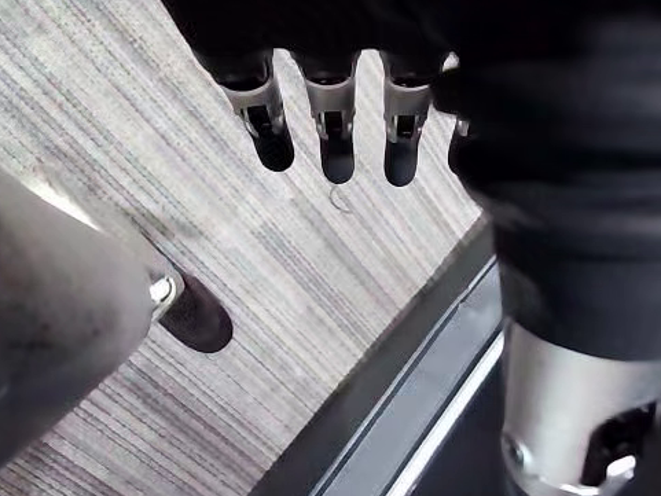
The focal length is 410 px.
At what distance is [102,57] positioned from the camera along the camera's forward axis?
538mm

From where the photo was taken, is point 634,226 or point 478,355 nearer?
point 634,226

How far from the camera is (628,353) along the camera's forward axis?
0.07 m

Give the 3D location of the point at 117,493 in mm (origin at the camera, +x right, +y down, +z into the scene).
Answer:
(-248, 290, 508)

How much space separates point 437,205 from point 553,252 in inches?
26.89

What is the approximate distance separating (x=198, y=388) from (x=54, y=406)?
0.36 metres

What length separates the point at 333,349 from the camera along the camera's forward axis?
629mm

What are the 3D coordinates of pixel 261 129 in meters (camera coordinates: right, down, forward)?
(-0.024, -0.043, 0.160)

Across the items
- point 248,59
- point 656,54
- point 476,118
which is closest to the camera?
point 656,54

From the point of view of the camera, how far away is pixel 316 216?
63.4cm

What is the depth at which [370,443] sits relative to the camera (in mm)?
492

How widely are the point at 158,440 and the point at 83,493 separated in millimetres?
89

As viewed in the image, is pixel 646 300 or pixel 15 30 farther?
pixel 15 30

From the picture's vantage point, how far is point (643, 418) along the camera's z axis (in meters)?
0.07

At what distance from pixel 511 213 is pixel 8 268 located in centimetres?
16.3

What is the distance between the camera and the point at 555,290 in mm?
68

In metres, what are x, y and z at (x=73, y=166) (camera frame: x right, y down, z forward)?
(-0.286, -0.090, 0.520)

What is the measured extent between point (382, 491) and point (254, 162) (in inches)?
18.16

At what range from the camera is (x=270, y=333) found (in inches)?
23.37

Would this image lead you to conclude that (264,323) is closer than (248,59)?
No

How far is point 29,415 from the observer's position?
0.618 feet

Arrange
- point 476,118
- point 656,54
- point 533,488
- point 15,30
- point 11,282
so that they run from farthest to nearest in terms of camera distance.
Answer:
1. point 15,30
2. point 11,282
3. point 533,488
4. point 476,118
5. point 656,54

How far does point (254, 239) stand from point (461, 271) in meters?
0.32
